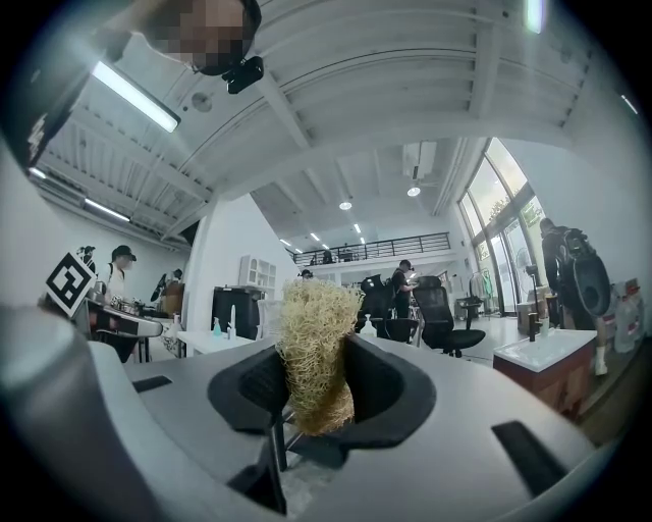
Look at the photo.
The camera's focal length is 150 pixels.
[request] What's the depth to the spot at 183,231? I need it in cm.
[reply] approx. 297.0 cm
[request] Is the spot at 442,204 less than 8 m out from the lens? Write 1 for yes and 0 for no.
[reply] 1
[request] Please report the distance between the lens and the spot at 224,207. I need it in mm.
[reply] approx. 1997 mm
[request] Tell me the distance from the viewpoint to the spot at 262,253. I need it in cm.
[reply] approx. 391.9 cm
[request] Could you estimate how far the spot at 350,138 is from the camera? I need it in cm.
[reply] approx. 127.1 cm
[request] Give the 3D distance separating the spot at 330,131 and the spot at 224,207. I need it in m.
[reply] approx. 1.749 m
